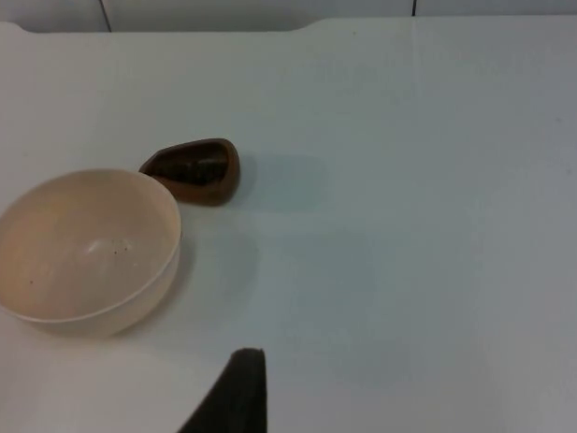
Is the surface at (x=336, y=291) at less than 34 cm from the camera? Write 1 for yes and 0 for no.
0
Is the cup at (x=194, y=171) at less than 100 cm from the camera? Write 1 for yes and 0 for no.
1
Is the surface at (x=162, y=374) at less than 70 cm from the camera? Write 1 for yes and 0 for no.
1
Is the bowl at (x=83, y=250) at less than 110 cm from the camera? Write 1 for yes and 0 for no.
1
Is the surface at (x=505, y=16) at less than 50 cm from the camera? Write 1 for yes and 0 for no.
0
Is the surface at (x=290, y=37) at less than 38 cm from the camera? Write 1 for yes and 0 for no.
0
